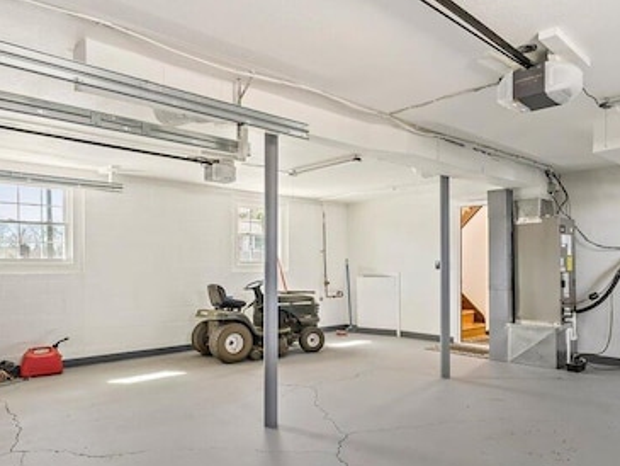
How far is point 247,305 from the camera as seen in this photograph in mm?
6600

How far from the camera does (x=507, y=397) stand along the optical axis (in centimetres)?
427

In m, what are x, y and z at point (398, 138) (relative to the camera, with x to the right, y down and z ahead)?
(0.83, -0.85, 4.37)

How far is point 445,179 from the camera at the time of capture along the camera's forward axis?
535cm

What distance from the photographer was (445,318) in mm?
5218

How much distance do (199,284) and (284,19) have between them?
17.4ft

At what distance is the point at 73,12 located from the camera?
2637mm

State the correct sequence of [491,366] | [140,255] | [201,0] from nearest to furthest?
[201,0] < [491,366] < [140,255]

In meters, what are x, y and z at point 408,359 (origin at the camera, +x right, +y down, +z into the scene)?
(1.34, 1.71, 6.18)

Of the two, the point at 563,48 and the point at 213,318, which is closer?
the point at 563,48

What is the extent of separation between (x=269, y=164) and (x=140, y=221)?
374cm

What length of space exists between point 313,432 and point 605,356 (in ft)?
14.3

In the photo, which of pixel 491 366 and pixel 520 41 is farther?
pixel 491 366

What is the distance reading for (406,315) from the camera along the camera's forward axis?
8166mm

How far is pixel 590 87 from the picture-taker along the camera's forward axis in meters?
3.40

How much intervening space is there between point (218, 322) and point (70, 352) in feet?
6.01

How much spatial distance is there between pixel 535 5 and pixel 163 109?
2.35 meters

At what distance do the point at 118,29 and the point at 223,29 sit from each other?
58 centimetres

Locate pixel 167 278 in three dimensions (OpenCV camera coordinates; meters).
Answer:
(-2.03, 0.68, 7.06)

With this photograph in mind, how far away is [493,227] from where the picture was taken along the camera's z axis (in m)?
6.27

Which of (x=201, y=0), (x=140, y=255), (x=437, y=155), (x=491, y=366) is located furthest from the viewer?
(x=140, y=255)

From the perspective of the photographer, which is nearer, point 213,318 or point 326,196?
point 213,318

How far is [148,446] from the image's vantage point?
10.7ft
